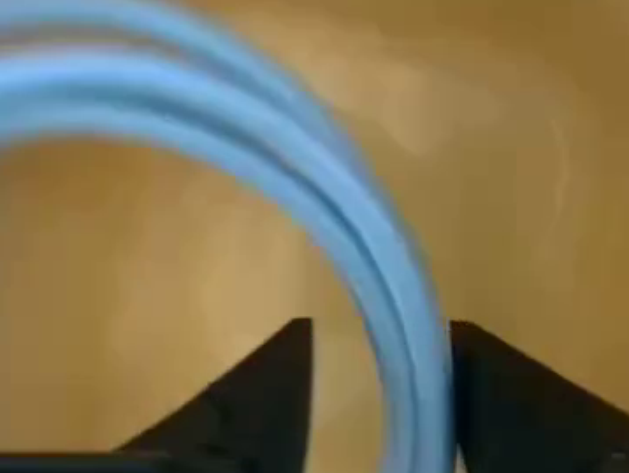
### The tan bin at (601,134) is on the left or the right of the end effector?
To line up with the tan bin at (601,134), the gripper must shift right.

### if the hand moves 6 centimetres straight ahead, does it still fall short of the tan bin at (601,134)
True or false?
false

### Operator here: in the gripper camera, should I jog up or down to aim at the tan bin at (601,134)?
For the fingers to point right at the tan bin at (601,134), the wrist-cam view says move up.

